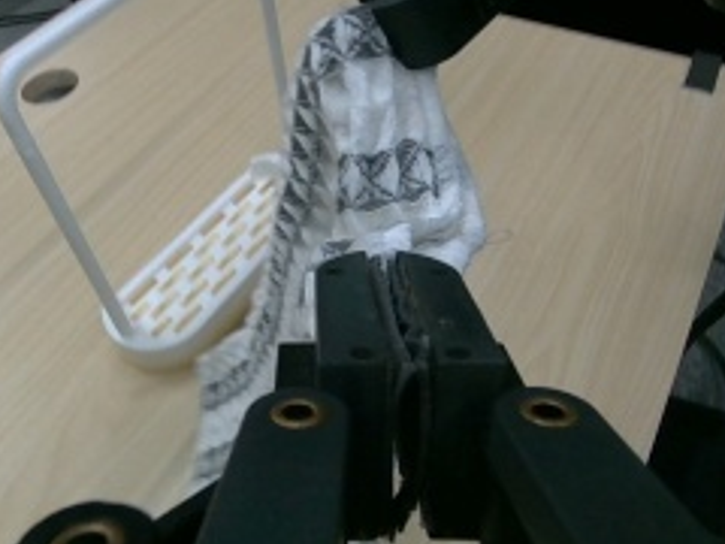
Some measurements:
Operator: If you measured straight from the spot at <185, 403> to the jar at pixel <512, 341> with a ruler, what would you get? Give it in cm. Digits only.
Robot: Not found.
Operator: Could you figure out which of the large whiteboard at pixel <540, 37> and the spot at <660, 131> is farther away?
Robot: Large whiteboard not found.
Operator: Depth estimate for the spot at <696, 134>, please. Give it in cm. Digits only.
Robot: 46.2
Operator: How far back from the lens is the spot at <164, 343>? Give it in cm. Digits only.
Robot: 34.5
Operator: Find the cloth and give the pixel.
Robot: <376, 170>
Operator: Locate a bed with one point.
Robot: No bed in this image.
